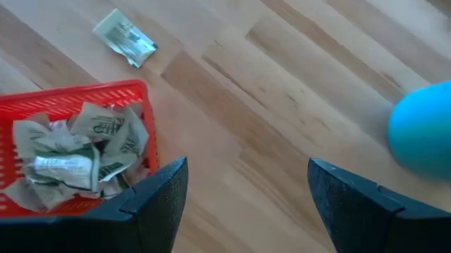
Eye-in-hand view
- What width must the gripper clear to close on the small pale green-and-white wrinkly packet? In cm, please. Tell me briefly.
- About 3.4 cm.
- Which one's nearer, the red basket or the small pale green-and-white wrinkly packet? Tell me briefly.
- I'd say the red basket.
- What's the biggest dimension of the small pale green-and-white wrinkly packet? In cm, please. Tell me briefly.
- Approximately 6.4 cm.
